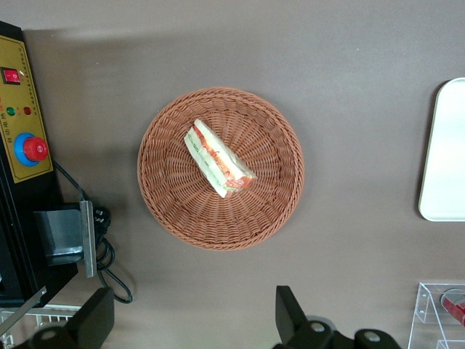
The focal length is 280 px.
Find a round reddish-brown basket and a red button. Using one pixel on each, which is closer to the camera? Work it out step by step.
Round reddish-brown basket: at (175, 197), depth ≈ 54.7 cm
Red button: at (25, 145), depth ≈ 47.6 cm
Compare the depths: 47.6 < 54.7
Closer to the camera: red button
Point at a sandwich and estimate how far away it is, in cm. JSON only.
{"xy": [219, 159], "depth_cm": 43.8}
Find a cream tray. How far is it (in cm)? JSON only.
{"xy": [447, 145], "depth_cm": 50.6}
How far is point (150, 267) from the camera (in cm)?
60.6
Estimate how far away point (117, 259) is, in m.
0.605
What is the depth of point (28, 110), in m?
0.493
